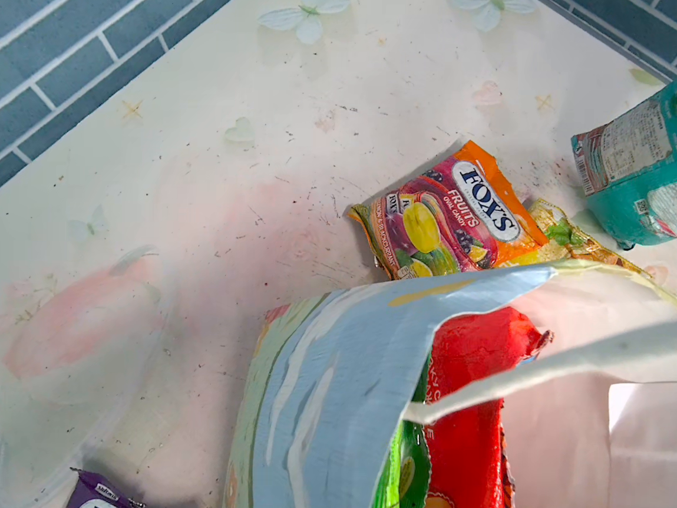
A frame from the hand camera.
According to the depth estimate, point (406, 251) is 37.6cm from the camera.
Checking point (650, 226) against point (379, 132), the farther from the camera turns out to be point (379, 132).
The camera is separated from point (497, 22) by 53.2cm.
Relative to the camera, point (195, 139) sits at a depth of 48.8cm.
